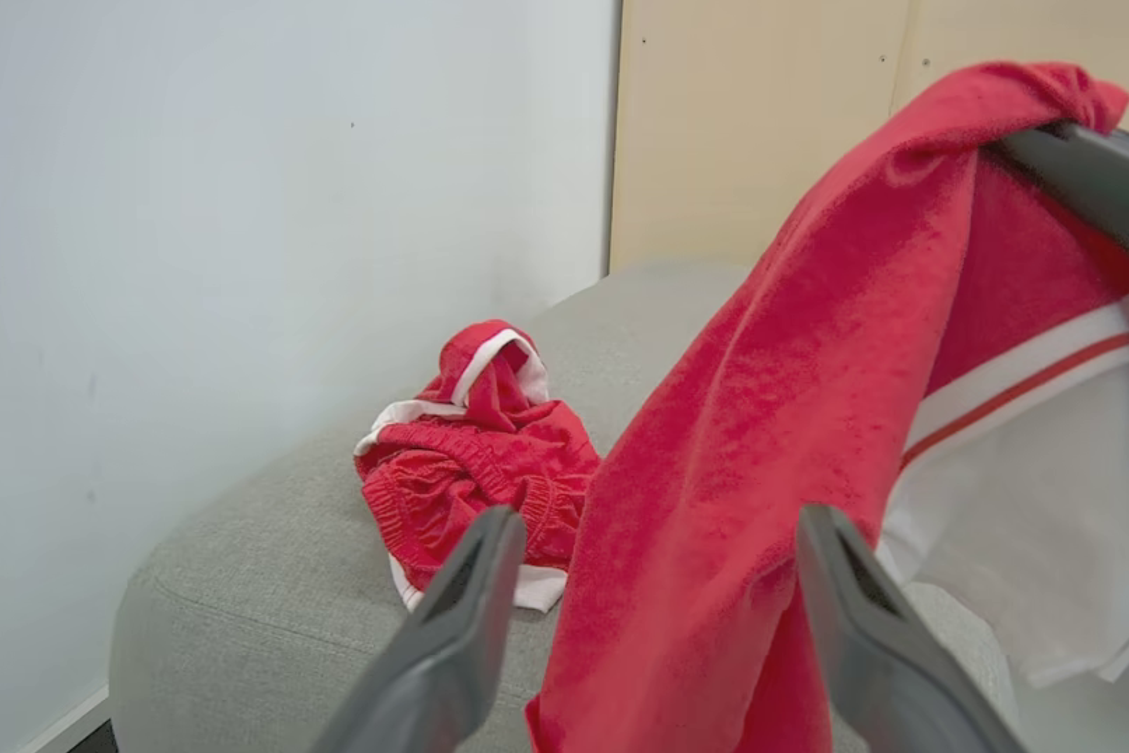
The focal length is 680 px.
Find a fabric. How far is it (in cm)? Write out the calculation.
Position in the image: (477, 447)
Edge pixels: (375, 517), (588, 438)
Span in the image = √((588 − 375)² + (517 − 438)²) = 227 px
Real span ≈ 14.3 cm
Depth = focal length × real span ÷ span in the image = 680 × 14.3 ÷ 227 = 42.8 cm
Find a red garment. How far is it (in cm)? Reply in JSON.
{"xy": [925, 269], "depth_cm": 16.4}
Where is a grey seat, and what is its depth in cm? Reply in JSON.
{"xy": [259, 608], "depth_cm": 39.0}
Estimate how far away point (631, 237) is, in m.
1.519
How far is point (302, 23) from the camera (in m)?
0.696
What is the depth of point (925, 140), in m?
0.163
